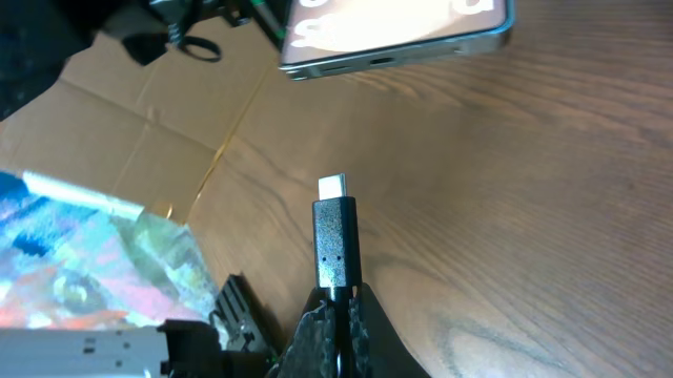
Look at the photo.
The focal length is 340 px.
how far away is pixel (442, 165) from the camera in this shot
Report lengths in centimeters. 38.6 cm
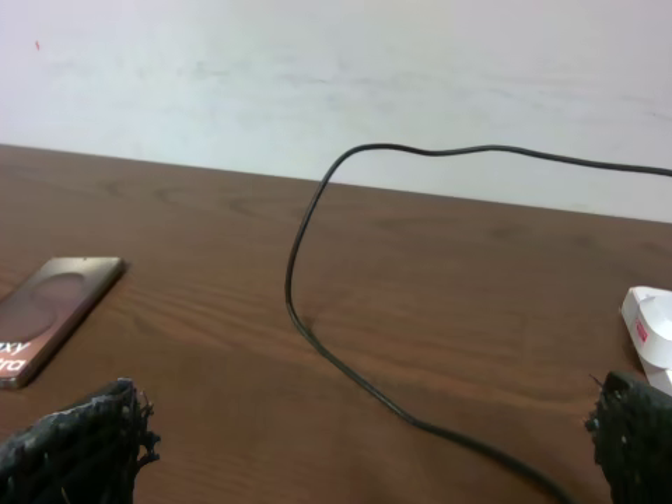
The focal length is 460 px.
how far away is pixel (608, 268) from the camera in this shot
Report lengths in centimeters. 43.1 cm
